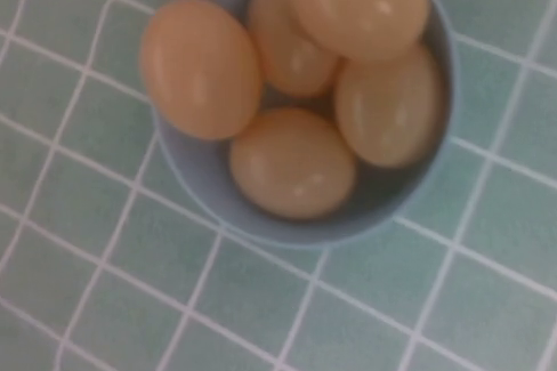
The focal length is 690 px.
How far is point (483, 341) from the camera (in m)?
0.28
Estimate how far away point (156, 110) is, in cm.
26.8
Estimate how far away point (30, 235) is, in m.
0.34
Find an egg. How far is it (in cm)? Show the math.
Pixel: (199, 64)
Endpoints: (145, 84), (254, 54)
Apparent span = √((254 − 145)² + (84 − 54)²) = 113 px
True span ≈ 4.1 cm
Depth = focal length × true span ÷ apparent span = 690 × 4.1 ÷ 113 = 25.0 cm
